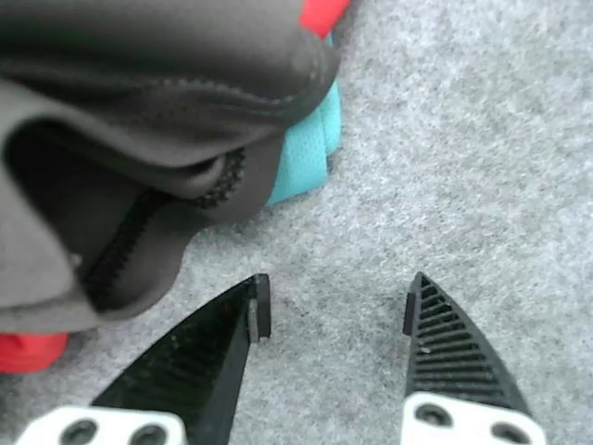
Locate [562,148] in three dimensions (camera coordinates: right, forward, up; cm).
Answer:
(8.7, 13.3, 2.2)

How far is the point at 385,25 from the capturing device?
0.124m

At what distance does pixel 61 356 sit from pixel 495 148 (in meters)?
0.149

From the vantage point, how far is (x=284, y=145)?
4.28 inches

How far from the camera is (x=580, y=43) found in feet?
0.422

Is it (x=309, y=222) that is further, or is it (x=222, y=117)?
(x=309, y=222)

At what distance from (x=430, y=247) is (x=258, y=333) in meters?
0.061

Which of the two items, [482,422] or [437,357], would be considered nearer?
[482,422]

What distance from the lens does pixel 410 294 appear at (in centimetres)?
12.1

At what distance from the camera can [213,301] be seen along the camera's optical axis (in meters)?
0.109

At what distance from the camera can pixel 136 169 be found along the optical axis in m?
0.084

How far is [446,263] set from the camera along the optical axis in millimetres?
136

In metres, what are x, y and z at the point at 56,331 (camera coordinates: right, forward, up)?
(-0.039, 0.072, -0.019)

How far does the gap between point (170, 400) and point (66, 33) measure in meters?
0.064

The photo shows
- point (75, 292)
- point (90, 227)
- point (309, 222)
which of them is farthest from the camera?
point (309, 222)

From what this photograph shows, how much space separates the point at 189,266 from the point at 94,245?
43 millimetres

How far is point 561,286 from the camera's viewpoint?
0.140m

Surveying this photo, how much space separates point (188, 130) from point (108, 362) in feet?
0.287

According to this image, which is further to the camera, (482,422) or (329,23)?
(329,23)

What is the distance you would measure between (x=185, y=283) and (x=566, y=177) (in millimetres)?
125

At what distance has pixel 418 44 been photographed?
125 mm

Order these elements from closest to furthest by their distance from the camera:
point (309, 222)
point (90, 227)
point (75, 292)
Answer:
point (75, 292), point (90, 227), point (309, 222)

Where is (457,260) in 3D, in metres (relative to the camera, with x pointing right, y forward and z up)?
(0.054, 0.136, -0.013)
